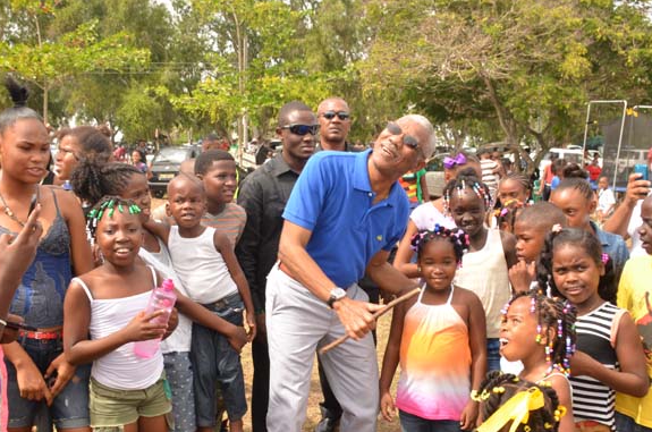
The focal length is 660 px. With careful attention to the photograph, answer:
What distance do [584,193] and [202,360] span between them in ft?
8.20

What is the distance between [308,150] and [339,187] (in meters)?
1.05

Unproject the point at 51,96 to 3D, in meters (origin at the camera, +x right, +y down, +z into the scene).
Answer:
(-15.80, -6.86, 37.72)

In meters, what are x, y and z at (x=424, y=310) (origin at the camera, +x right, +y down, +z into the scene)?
(0.53, 0.51, 3.58)

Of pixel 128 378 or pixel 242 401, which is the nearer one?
pixel 128 378

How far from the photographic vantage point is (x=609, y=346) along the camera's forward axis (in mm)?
2956

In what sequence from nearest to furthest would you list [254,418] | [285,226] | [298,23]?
[285,226] < [254,418] < [298,23]

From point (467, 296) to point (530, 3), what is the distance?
1812cm

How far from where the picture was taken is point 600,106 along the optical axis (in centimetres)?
2108

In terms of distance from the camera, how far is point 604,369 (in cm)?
286

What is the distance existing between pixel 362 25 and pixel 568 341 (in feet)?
92.8

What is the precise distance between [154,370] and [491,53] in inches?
736

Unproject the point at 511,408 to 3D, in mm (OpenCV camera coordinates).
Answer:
(672, 699, 2414)

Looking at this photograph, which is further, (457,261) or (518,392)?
(457,261)

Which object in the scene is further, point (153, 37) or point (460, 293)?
point (153, 37)

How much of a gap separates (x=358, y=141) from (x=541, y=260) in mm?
30599

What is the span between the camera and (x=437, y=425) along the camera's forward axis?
11.5 ft

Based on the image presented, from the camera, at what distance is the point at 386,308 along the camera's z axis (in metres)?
2.95

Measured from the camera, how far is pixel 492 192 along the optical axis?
7421 millimetres

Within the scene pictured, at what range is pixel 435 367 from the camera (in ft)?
11.4

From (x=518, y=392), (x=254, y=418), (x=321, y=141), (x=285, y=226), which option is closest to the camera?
(x=518, y=392)

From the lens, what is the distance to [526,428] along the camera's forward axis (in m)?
2.42

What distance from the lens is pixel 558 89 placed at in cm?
1968
